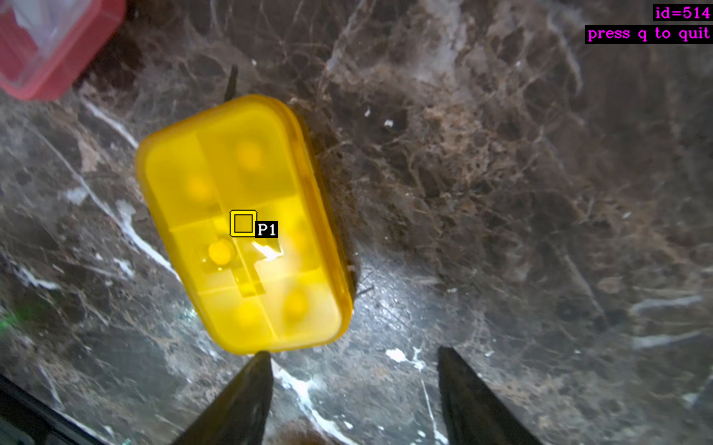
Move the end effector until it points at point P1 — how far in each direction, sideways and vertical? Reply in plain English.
46 millimetres to the left and 42 millimetres up to line up with point P1.
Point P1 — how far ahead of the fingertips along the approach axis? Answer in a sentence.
It's 26 millimetres.
